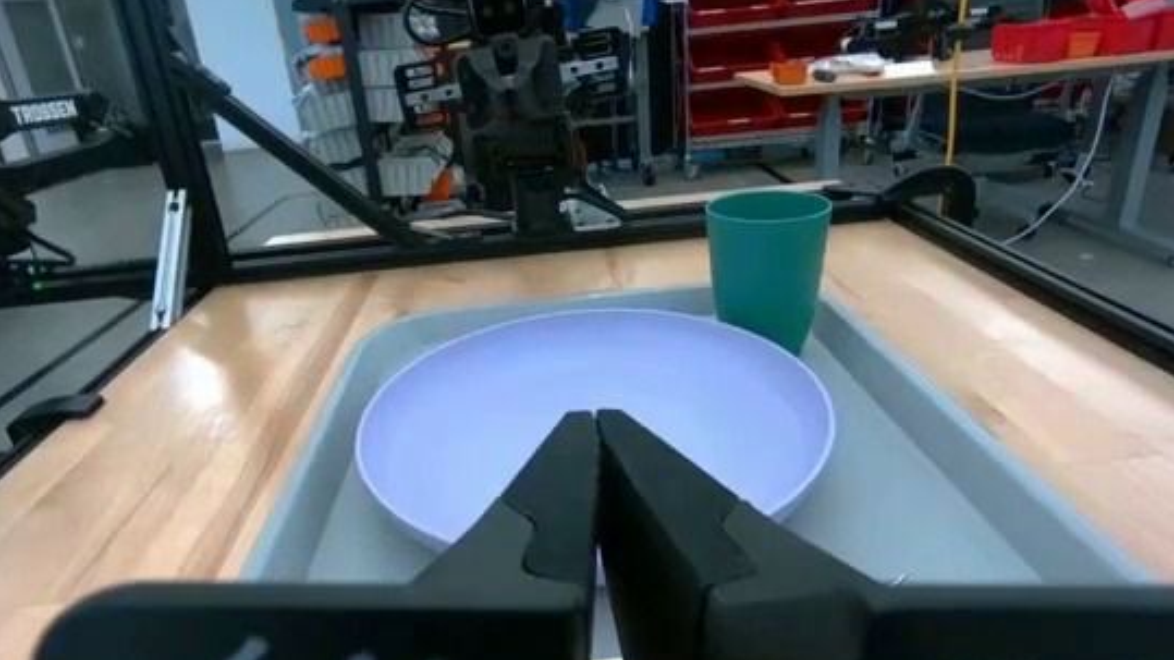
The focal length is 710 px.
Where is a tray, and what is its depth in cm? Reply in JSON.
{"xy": [926, 508], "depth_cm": 33.3}
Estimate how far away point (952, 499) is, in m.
0.34
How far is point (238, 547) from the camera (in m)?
0.36
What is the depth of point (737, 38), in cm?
430.8
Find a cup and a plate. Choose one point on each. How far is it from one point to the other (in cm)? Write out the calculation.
Cup: at (767, 225), depth ~ 44.5 cm
Plate: at (719, 390), depth ~ 43.7 cm
Offset across the image ~ 10.9 cm
Depth offset = 44.5 - 43.7 = 0.8 cm
Total distance = sqrt(offset across the image**2 + depth offset**2) = sqrt(10.9**2 + 0.8**2) = 10.9 cm
